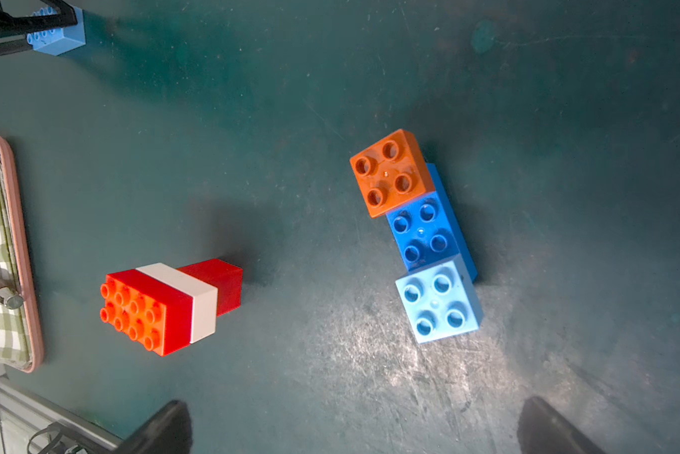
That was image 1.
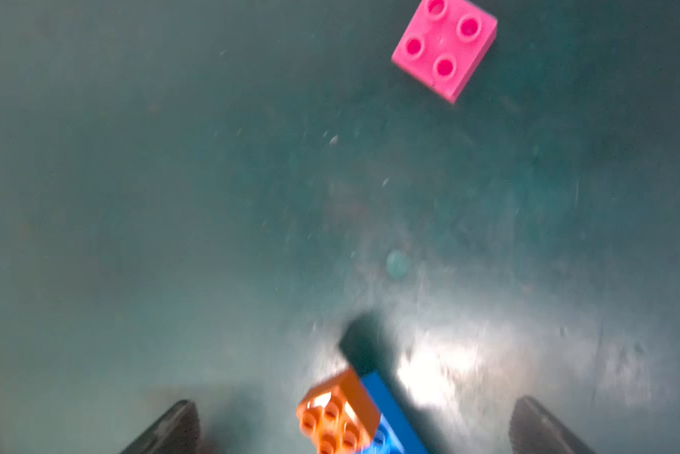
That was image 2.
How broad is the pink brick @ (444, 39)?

3.5 cm

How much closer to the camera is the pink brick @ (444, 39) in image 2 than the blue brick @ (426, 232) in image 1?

3.7 cm

